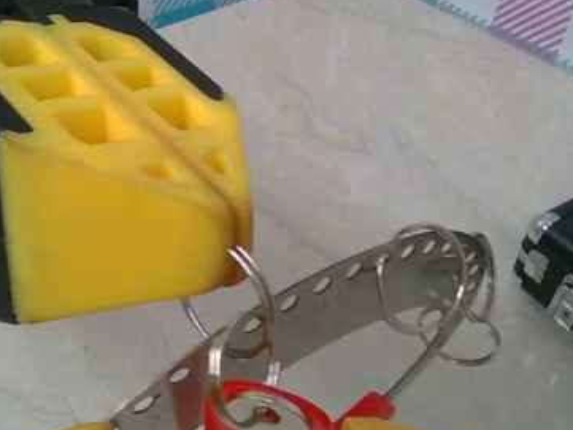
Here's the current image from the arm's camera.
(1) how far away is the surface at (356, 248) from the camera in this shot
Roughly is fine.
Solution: 19 inches.
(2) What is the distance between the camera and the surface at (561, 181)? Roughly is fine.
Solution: 21 inches.
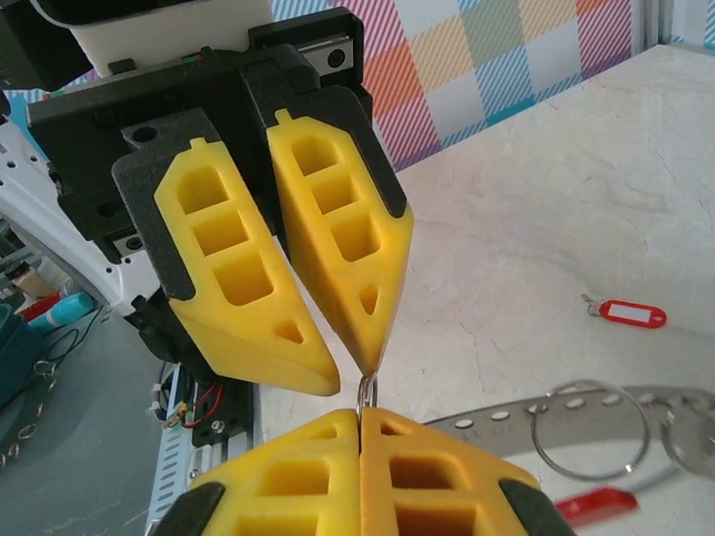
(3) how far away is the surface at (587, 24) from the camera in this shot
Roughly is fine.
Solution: 27 inches.
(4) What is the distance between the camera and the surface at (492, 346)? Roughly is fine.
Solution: 16 inches.
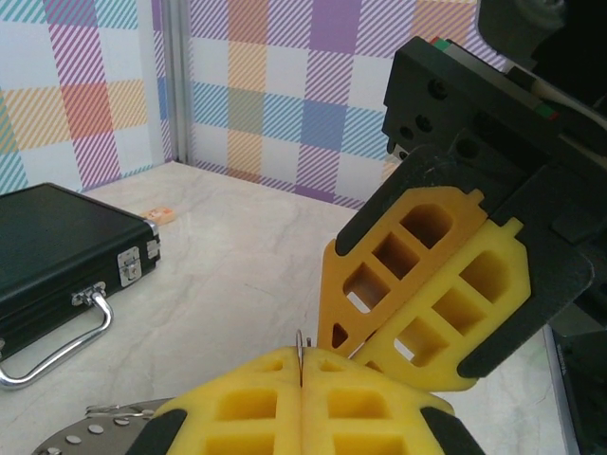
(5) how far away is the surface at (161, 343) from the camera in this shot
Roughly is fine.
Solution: 14 inches.
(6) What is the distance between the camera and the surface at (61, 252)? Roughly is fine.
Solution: 14 inches.
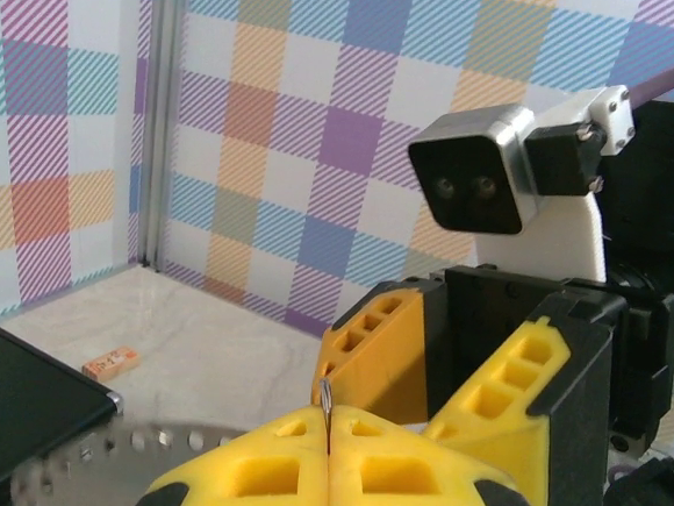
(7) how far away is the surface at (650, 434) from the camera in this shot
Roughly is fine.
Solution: 6 inches.
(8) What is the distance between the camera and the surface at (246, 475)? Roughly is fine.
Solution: 3 inches.
